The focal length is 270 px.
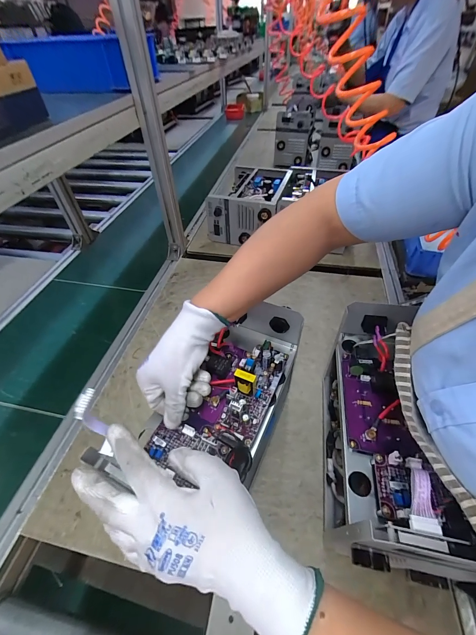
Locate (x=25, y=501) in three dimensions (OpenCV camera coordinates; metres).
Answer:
(-0.341, 0.295, 0.435)

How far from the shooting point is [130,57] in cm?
54.3

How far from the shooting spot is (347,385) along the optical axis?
15.10 inches

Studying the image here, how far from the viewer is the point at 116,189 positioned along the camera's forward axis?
1.327 m

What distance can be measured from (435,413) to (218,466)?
19.4 centimetres

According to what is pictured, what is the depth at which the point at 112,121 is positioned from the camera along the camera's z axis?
0.537 meters

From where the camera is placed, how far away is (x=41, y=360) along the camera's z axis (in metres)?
0.615

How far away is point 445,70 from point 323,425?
1.509 m

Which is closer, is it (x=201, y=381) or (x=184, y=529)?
(x=184, y=529)

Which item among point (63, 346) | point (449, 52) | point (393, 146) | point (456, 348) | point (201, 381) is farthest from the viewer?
point (449, 52)

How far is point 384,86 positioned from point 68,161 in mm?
1330

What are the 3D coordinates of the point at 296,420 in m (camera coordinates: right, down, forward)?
(0.109, 0.191, 0.505)

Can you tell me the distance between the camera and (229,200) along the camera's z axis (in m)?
0.798

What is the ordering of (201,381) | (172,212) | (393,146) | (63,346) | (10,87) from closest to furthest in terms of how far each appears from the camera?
(393,146) < (201,381) < (10,87) < (63,346) < (172,212)

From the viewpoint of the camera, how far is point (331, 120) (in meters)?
1.130

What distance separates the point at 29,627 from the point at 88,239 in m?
0.921

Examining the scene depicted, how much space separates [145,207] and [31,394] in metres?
0.820

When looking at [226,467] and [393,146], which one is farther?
[393,146]

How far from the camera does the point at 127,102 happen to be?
0.580 meters

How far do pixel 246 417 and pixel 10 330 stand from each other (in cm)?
68.7

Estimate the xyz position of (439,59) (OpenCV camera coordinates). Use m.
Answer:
(0.776, -0.991, 1.042)

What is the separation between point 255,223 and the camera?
0.816 metres

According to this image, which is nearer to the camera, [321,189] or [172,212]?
[321,189]
